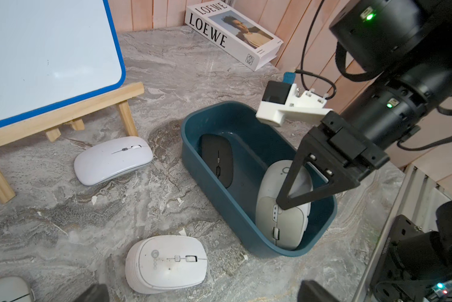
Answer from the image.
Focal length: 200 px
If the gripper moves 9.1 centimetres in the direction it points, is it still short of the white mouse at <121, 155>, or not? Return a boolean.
true
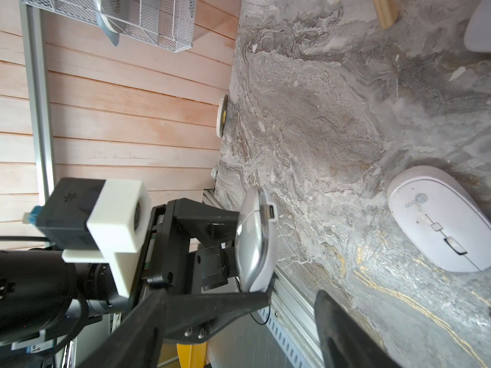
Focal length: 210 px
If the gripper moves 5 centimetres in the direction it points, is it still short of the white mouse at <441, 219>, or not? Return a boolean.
true
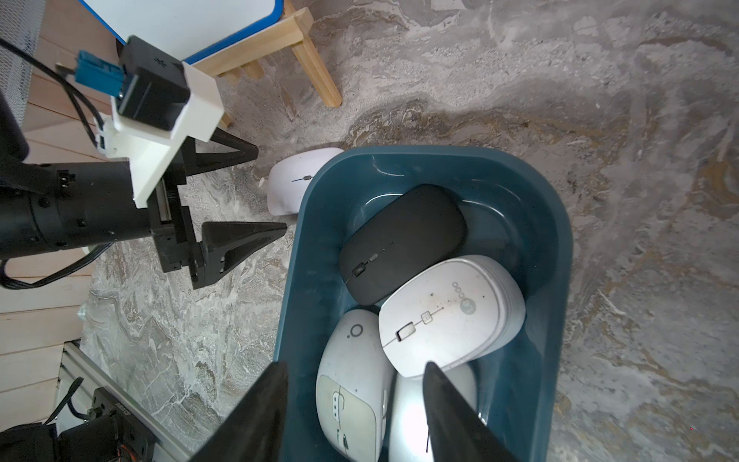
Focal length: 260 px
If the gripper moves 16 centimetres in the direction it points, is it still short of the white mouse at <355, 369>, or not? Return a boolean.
false
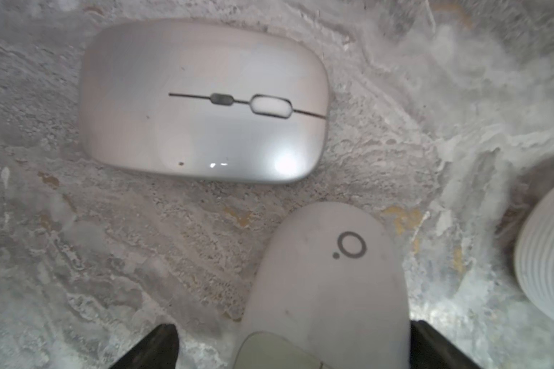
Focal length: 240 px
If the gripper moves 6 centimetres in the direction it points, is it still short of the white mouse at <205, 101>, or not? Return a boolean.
false
